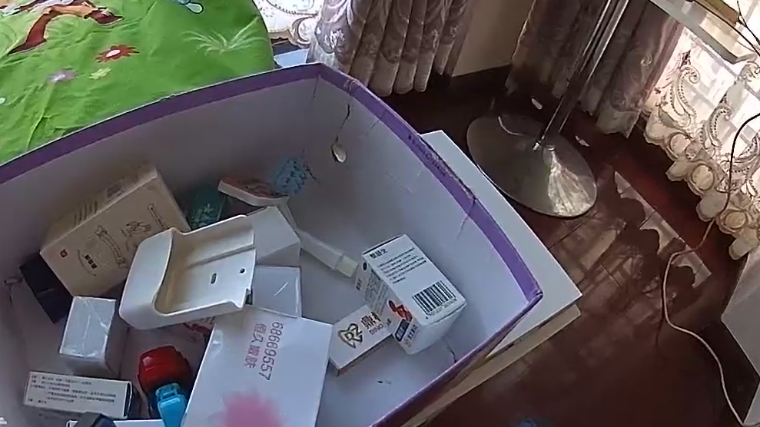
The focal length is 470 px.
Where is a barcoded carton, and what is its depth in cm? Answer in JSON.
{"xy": [400, 281], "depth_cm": 30.8}
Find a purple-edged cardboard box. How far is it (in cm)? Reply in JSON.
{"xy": [387, 187], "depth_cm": 34.9}
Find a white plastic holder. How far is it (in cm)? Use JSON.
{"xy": [183, 277], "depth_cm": 28.3}
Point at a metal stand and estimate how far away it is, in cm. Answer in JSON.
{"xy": [529, 160], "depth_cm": 123.3}
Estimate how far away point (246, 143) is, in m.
0.368
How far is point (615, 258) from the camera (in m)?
1.130
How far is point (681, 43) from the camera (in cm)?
100.1
